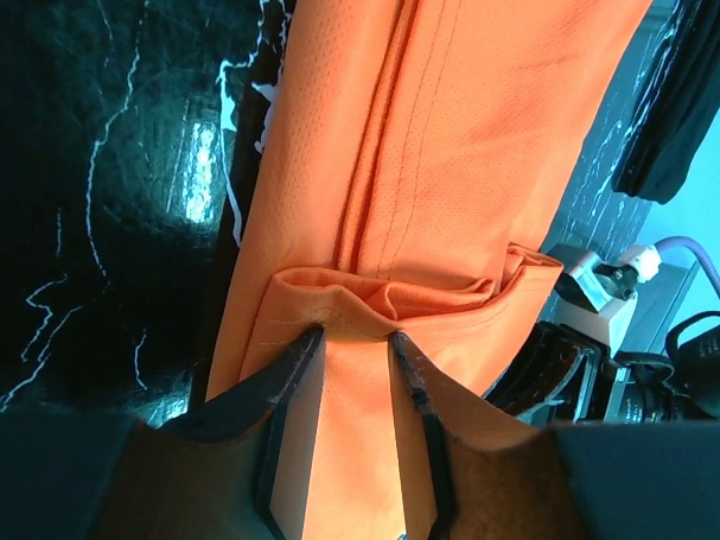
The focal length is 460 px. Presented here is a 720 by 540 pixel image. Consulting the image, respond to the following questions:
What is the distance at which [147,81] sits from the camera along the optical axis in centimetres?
8.3

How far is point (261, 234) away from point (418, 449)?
0.210 feet

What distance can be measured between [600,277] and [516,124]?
0.170 meters

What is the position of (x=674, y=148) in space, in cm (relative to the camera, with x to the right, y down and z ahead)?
(33.2, -12.8, 48.7)

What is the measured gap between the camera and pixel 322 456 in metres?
0.172

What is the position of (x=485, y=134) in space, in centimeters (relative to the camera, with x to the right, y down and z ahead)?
(4.4, -4.7, 16.2)

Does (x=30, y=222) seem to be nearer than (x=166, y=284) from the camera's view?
Yes

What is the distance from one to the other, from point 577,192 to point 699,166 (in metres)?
0.526

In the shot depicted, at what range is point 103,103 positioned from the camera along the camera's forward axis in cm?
7.9

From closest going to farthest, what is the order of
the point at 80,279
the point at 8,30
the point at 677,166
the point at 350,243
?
the point at 8,30 → the point at 80,279 → the point at 350,243 → the point at 677,166

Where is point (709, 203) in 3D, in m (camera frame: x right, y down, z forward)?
(0.536, -0.102, 0.705)

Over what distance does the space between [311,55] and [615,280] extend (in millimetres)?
272

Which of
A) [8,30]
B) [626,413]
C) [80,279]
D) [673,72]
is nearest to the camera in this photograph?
[8,30]

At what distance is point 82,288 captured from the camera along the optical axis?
89 millimetres

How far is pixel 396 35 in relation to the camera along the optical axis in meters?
0.118

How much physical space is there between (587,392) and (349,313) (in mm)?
226

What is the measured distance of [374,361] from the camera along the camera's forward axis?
0.167 m

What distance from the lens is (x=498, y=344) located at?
245 millimetres

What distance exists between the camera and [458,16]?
12.8 centimetres

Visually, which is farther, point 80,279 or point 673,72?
point 673,72

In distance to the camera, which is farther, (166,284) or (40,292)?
(166,284)

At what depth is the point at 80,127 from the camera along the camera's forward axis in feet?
0.255
